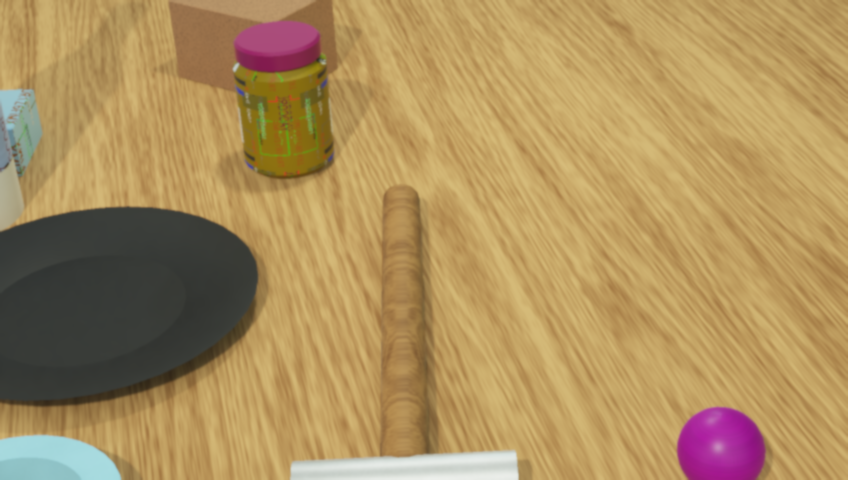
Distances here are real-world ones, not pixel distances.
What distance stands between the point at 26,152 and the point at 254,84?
0.648ft

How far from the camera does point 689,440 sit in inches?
26.51

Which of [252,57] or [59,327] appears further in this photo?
[252,57]

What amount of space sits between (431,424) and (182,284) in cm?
21.2

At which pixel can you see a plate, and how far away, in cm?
[114, 298], 86.2 cm

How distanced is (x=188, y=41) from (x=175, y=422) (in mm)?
459

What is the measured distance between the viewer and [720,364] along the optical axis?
0.780m

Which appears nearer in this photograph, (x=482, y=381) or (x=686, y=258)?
(x=482, y=381)

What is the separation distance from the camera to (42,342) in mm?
824

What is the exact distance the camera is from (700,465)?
668 mm

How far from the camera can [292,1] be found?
1108 mm

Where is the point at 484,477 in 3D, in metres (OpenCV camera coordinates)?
(0.029, 0.115, 0.673)

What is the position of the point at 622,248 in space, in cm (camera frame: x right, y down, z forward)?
(12.7, 0.5, 89.2)

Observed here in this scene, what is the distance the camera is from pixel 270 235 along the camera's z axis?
928 millimetres

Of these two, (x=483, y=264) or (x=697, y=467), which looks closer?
(x=697, y=467)

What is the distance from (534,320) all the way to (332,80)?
1.266 feet

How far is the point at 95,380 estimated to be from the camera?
30.49 inches

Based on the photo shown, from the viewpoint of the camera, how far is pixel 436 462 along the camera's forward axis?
0.679m
